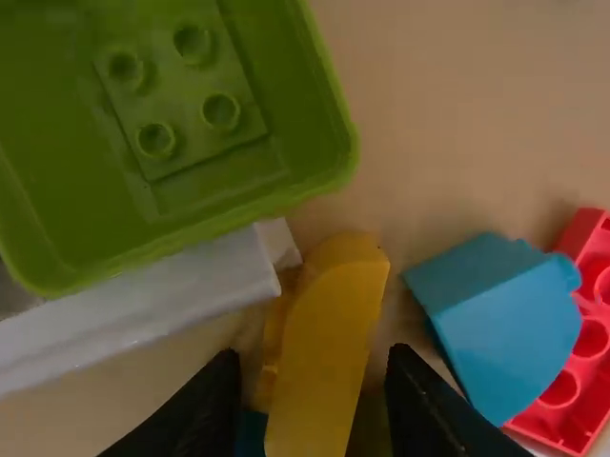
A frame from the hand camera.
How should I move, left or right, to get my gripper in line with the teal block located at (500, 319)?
right
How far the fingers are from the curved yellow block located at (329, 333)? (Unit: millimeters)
17 millimeters
